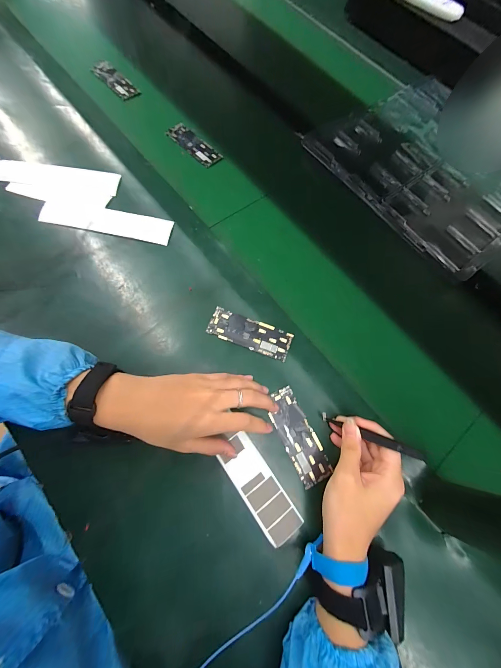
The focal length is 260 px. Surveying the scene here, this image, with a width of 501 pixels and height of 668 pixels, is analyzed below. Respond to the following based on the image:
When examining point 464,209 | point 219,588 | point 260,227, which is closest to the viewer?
point 219,588

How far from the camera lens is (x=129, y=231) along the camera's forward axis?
432 millimetres

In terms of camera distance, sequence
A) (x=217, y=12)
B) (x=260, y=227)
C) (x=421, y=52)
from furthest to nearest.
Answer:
(x=217, y=12) → (x=421, y=52) → (x=260, y=227)

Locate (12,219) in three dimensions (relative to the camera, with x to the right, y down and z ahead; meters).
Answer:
(-0.392, -0.189, 0.426)

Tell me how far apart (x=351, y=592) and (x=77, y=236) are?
1.941 ft

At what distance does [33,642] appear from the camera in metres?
0.20

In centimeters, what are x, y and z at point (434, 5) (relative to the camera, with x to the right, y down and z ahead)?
(46.7, -83.4, 65.6)

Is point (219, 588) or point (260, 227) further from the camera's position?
point (260, 227)

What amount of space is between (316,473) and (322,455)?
0.02 m

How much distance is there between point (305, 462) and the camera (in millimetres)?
339

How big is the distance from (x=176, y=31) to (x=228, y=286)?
763 mm

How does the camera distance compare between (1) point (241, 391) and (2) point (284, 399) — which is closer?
(1) point (241, 391)

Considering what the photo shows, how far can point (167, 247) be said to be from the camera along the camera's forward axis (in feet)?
1.41

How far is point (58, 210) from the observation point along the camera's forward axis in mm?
436

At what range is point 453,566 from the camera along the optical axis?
30.5 centimetres

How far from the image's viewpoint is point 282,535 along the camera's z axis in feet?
1.03

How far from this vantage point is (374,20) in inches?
25.75

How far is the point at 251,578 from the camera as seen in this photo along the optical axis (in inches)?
11.72

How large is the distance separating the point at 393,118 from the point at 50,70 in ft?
2.42

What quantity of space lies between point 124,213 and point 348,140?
461 millimetres

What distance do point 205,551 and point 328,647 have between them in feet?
0.49

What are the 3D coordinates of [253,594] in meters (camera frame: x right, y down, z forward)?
(0.004, 0.294, 0.291)
